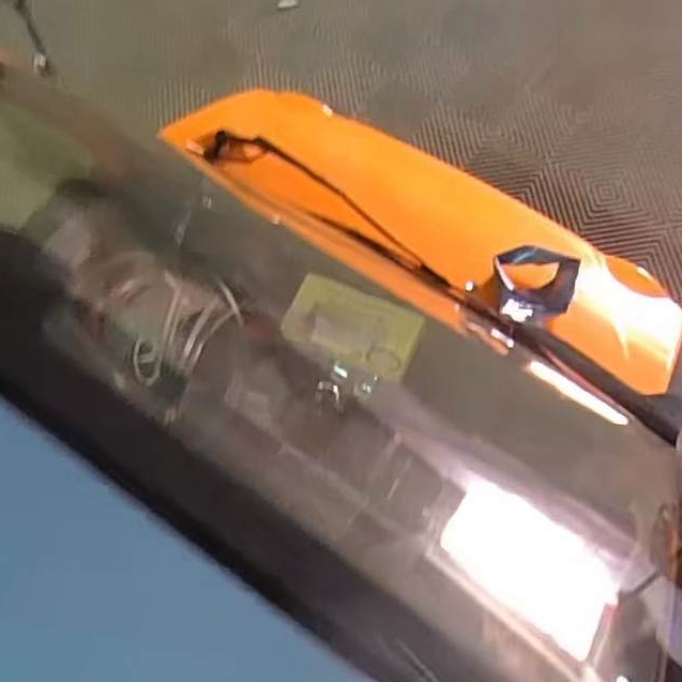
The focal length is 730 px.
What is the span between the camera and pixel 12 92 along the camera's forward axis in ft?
3.222

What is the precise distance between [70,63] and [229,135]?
45.20 inches

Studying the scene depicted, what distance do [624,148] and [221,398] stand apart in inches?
73.81

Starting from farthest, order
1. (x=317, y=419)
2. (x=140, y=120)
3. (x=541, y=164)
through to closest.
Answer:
(x=541, y=164) > (x=140, y=120) > (x=317, y=419)

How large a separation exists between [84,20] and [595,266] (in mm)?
1637

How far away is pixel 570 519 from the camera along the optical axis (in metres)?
0.699

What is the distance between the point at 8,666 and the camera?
526 mm

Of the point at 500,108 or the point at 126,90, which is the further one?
the point at 500,108

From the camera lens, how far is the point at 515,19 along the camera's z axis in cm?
257.1

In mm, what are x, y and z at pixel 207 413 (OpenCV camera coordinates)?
(-192, 105, 1050)

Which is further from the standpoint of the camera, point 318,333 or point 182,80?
point 182,80

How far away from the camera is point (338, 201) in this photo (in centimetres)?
118.4

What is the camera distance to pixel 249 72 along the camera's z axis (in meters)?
2.377

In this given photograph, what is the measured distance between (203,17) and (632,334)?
166.3 centimetres

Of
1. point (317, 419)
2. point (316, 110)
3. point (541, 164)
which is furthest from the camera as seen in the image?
point (541, 164)

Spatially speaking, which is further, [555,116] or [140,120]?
[555,116]

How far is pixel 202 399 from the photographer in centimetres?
106.1

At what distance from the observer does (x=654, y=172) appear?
7.641 ft

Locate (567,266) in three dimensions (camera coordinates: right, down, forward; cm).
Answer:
(37.0, -12.2, 117.4)

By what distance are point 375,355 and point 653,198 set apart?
5.282 feet

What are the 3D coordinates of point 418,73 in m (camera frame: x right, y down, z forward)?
(0.271, -0.941, 2.529)

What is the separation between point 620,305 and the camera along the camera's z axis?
1.314 meters

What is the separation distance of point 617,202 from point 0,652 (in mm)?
2235
